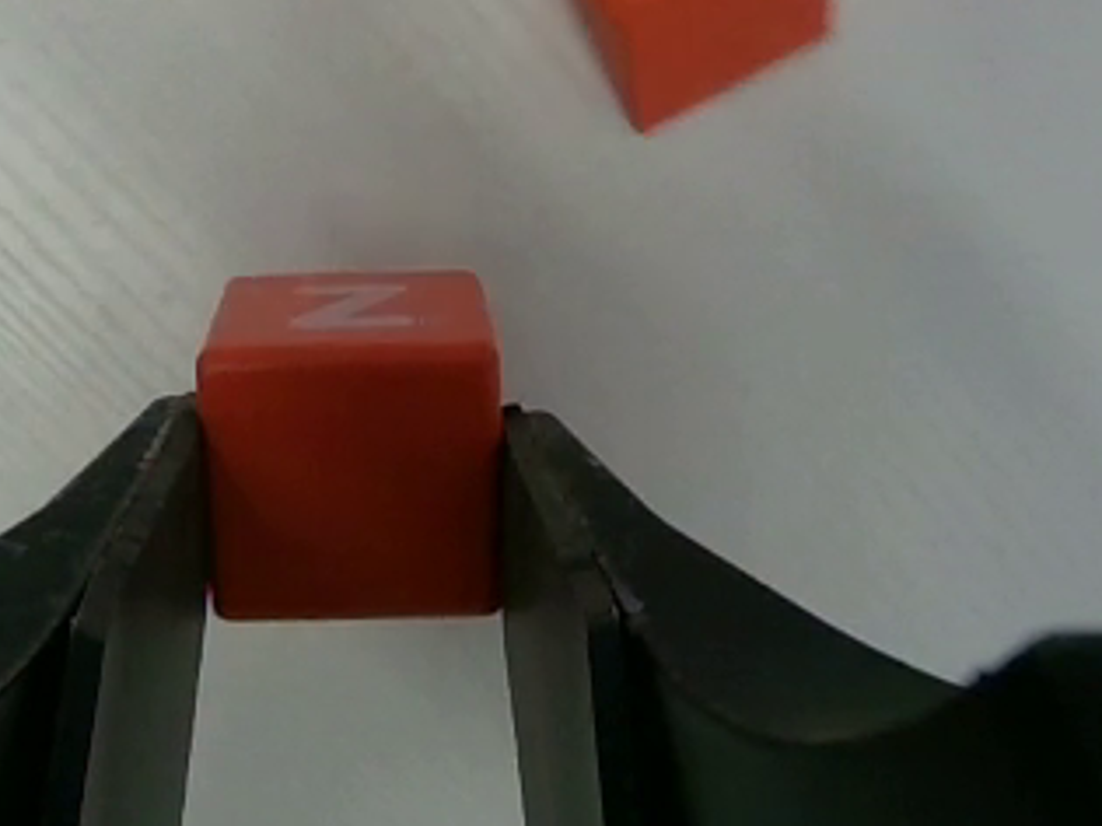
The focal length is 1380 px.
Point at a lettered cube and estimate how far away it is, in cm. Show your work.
Pixel: (348, 442)
Opposite edges: (208, 449), (502, 443)
Span in pixels = sqrt((502 - 208)^2 + (449 - 443)^2) = 294 px
Real span: about 2.8 cm
Distance from the camera = focal length * real span / span in pixels = 1380 * 2.8 / 294 = 13.1 cm
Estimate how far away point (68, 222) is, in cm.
18.7
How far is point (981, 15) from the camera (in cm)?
18.5
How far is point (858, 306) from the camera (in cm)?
19.3
